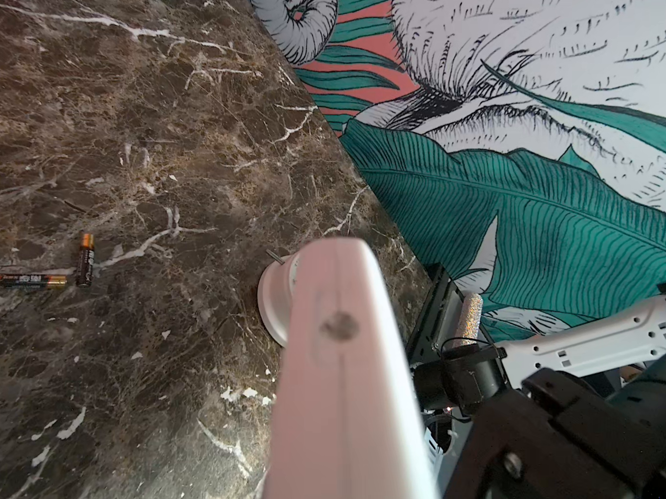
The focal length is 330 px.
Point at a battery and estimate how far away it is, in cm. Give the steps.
Pixel: (86, 254)
Opposite edges: (83, 286), (89, 233)
Apparent size = sqrt((89 - 83)^2 + (286 - 233)^2) = 53 px
Actual size: about 4.3 cm
Distance = focal length * actual size / apparent size = 330 * 4.3 / 53 = 26.8 cm
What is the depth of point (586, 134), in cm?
53.8
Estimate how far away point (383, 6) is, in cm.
59.1
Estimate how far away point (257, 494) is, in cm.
30.8
